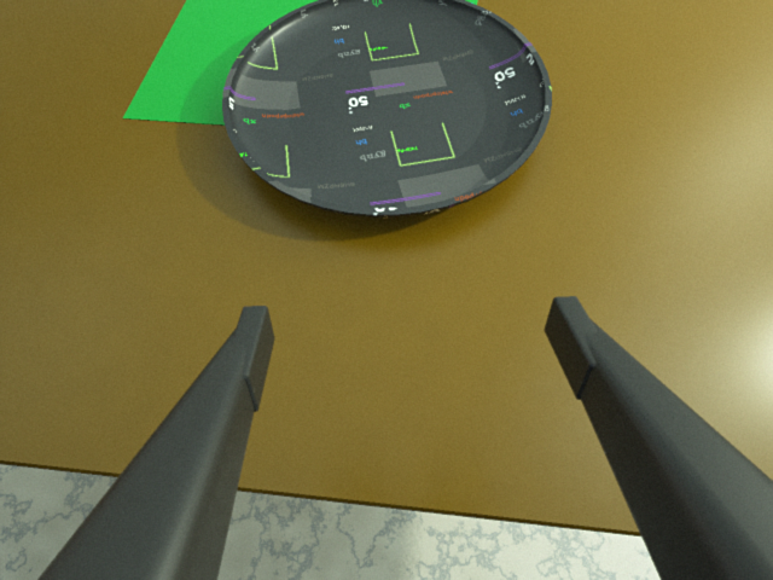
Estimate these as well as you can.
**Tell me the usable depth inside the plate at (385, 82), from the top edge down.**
~0.020 metres

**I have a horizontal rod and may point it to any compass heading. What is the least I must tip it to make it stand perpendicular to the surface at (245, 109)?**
~65 degrees

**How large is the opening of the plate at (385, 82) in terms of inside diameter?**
~0.247 metres

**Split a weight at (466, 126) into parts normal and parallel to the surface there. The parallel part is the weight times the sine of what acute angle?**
~0 degrees

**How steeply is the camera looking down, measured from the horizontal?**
~63 degrees

